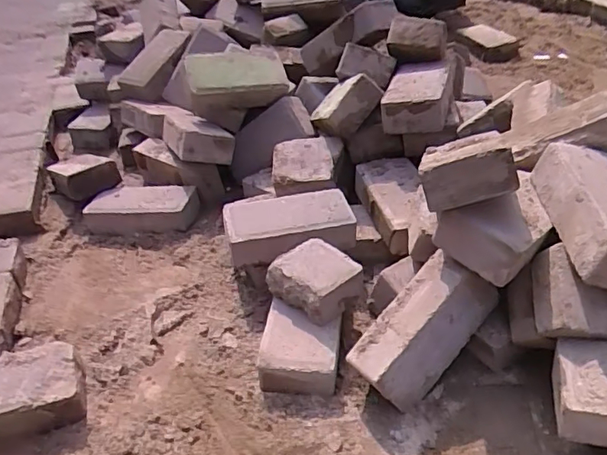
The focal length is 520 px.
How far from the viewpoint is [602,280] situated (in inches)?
21.95

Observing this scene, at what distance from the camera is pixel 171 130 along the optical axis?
3.567 feet

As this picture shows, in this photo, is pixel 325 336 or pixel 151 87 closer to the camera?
pixel 325 336

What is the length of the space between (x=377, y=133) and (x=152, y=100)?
60.1cm

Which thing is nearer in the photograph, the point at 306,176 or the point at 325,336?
the point at 325,336

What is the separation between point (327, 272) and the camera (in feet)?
2.44

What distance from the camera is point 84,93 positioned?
1426 millimetres

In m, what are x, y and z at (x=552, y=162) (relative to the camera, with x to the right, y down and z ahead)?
(0.318, -0.084, 0.665)

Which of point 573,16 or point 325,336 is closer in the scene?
point 325,336

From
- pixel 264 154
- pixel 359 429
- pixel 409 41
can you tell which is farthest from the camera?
pixel 264 154

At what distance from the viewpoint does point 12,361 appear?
692 mm

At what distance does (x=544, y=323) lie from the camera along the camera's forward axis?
625mm

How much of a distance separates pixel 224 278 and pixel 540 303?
1.658 ft

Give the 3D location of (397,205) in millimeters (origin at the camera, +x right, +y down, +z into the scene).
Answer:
(158, -37, 875)

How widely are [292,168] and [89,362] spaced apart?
1.568ft

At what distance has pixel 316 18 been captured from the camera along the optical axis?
1.34 meters

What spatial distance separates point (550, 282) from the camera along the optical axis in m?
0.62

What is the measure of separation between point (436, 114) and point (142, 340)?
1.994 ft

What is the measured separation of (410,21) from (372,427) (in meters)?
0.71

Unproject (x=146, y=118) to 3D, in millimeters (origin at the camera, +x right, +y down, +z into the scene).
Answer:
(-364, -253, 1205)

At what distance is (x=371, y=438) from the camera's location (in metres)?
0.66

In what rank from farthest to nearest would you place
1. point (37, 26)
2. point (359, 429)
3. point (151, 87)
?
point (37, 26)
point (151, 87)
point (359, 429)

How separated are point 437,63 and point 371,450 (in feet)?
2.24
